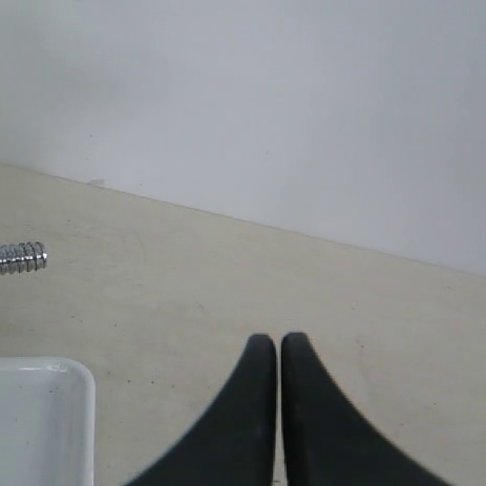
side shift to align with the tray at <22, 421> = 168 millimeters to the left
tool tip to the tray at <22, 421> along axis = 176 millimeters
